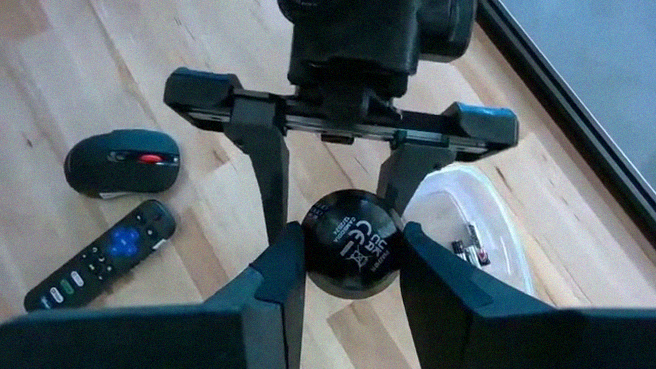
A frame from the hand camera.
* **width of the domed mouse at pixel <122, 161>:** 5 cm
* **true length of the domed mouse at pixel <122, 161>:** 9 cm
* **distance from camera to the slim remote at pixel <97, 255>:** 27 cm
